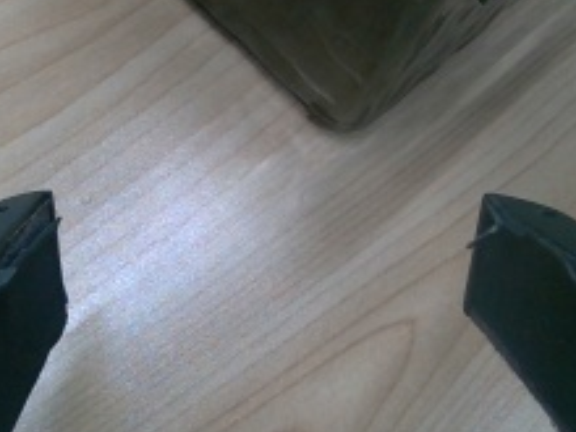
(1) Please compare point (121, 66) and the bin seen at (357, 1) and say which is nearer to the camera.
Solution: bin seen at (357, 1)
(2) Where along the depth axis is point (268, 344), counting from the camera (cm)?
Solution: 13.2
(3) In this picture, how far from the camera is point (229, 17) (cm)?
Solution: 15.9
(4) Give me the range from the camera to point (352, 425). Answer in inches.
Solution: 5.1
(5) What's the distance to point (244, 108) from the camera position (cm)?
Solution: 15.6
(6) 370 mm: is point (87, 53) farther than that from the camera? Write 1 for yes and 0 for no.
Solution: 0
